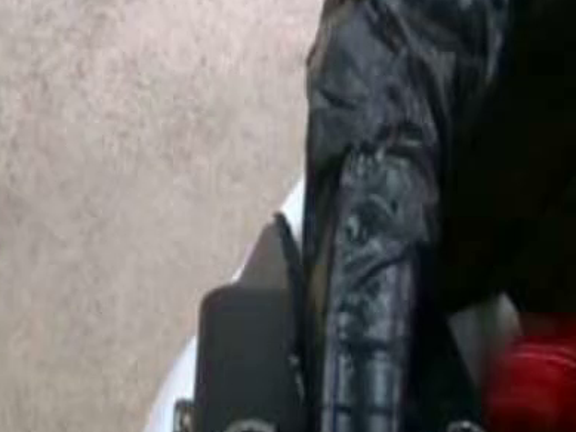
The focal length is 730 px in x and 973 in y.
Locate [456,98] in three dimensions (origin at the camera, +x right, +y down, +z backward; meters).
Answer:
(0.027, -0.014, -0.118)

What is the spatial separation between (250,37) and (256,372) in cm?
66.9

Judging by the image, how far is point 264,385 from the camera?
0.345ft

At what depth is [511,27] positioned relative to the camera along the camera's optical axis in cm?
14.2

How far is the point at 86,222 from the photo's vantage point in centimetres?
58.6

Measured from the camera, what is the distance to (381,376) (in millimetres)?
96

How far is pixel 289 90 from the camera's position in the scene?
0.73 metres

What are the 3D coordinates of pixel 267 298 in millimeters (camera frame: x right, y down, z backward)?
(-3, 10, -117)

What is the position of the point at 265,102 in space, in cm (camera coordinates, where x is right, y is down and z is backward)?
(-2.3, -8.2, -71.8)

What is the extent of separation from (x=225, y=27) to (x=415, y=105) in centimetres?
66.0

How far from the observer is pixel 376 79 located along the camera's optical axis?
0.365 ft

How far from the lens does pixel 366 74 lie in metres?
0.11

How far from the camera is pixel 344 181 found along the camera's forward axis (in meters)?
0.11

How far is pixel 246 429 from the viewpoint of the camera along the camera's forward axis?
0.10 meters
